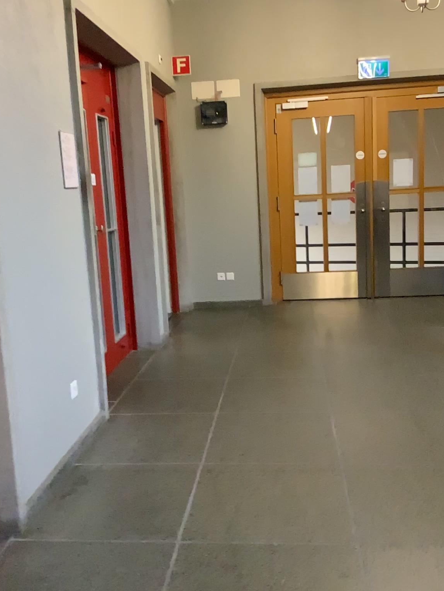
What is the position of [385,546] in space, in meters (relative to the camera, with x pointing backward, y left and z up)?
(-2.36, -0.62, -0.95)

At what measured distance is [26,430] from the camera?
269 centimetres

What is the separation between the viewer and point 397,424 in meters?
3.47

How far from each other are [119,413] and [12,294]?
1480 millimetres

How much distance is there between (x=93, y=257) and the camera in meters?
3.87

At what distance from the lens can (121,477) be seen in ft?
9.90

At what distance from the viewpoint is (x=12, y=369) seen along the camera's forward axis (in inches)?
99.6

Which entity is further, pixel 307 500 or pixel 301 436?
pixel 301 436

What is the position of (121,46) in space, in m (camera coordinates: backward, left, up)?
(-4.49, 0.74, 1.85)

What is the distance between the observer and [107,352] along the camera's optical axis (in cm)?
462

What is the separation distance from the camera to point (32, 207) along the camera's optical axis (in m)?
2.83

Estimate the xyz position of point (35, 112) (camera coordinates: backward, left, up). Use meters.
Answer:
(-2.87, 0.88, 0.86)

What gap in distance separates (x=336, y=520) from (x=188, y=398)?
64.4 inches

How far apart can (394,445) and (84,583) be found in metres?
1.72

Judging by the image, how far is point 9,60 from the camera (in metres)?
2.60

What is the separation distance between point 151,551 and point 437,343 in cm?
327

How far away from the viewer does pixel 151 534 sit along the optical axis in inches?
98.8

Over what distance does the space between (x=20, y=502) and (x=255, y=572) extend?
3.40 feet

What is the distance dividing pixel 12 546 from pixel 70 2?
111 inches
